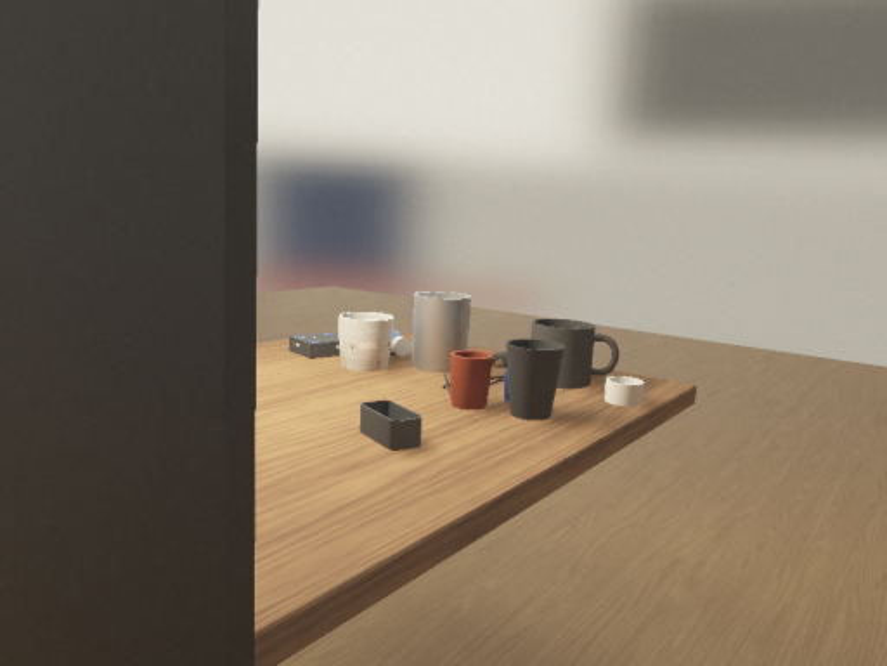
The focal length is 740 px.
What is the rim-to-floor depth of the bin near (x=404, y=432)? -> Around 2.9 cm.
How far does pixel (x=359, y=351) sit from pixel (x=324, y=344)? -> Around 10.7 cm.
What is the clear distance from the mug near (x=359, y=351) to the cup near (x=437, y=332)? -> Around 3.1 cm.
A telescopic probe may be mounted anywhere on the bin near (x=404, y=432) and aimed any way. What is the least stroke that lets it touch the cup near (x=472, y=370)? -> Around 11.6 cm.
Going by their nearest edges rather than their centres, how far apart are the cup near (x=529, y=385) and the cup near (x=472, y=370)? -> Around 2.1 cm.
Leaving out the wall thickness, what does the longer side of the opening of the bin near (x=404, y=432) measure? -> Around 7.2 cm.
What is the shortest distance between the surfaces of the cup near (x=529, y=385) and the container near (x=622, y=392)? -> Around 10.5 cm.
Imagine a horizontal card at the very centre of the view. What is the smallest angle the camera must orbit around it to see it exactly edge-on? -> Around 10 degrees.
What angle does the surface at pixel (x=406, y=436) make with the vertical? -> Around 0 degrees.
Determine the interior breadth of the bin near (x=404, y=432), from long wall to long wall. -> Around 3.4 cm.
